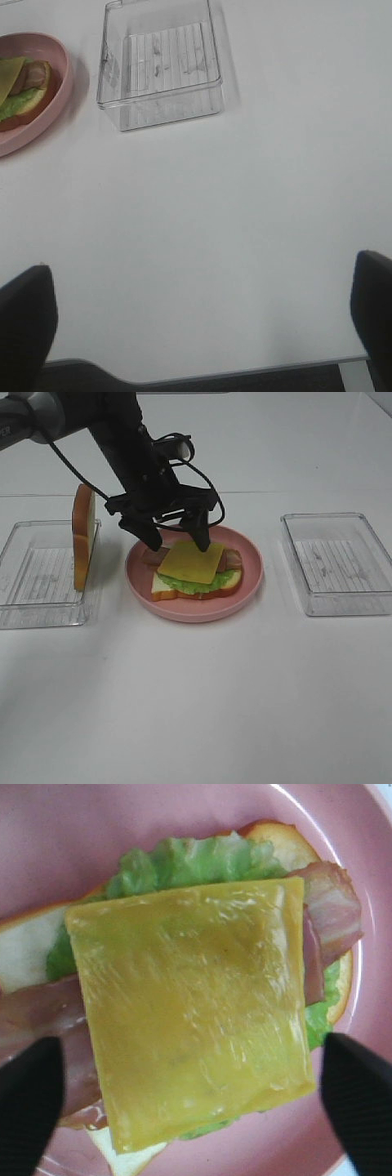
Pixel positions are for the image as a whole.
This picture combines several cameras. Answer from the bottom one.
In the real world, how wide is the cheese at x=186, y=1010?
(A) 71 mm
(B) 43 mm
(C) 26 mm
A
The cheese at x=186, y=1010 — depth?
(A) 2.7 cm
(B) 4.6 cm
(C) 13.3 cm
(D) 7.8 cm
C
